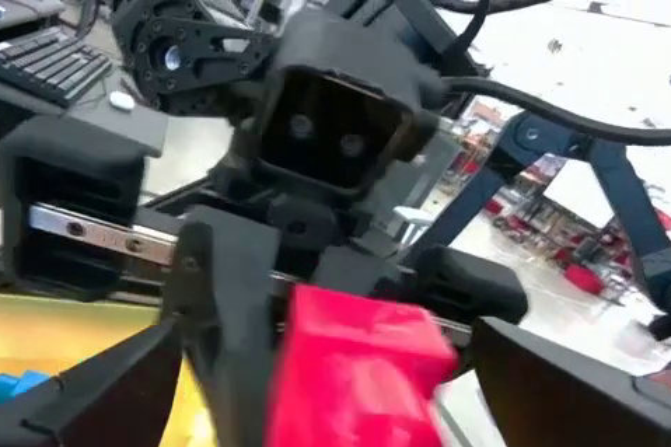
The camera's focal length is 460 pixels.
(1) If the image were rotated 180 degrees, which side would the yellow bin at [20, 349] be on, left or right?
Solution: right
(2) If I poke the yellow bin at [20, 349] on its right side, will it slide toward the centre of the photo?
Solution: no
